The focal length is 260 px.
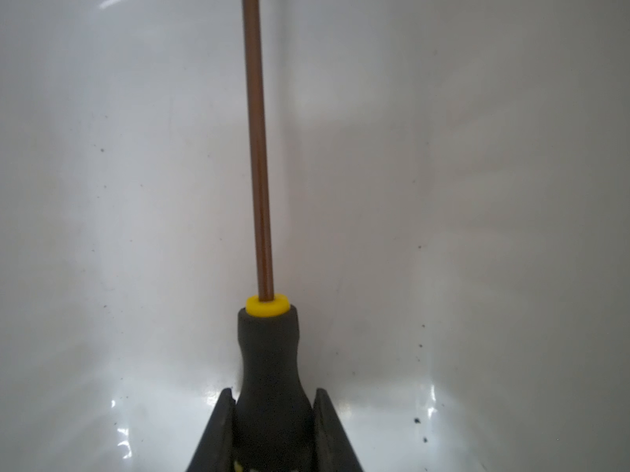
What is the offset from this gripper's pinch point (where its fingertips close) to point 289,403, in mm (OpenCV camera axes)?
(2, -7, -18)

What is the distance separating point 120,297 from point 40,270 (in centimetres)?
2.6

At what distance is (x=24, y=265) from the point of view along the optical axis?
0.263 feet

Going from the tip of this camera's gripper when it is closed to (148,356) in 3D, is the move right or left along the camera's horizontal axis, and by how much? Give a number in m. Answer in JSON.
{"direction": "left", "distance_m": 0.057}

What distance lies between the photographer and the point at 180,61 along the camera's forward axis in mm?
87

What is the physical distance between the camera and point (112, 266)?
93 millimetres

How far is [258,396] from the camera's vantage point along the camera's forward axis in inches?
2.93

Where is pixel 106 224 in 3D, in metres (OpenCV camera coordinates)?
(-0.077, -0.004, 0.091)

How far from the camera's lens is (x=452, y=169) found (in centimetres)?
9.2

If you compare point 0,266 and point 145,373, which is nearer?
point 0,266

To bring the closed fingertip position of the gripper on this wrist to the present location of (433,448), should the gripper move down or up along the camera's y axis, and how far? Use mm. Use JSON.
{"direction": "down", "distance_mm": 27}

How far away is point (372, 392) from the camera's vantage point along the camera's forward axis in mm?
107

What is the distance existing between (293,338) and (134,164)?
0.080 metres

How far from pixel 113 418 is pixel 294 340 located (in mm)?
88

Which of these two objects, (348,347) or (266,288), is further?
(348,347)

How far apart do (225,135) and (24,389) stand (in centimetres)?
10.6

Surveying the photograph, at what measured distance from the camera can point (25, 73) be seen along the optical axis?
7.6 cm

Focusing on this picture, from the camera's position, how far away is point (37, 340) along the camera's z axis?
8.2 centimetres

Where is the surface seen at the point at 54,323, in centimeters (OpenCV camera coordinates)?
(-9.4, 3.0, 8.6)

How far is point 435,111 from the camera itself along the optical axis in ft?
0.294

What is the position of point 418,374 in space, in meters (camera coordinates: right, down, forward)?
(0.039, 0.049, 0.105)

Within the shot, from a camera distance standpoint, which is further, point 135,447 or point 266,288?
point 135,447

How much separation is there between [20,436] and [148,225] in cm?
7.7

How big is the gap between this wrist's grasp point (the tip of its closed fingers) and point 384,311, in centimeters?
4.4

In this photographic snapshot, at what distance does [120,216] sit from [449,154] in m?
0.117
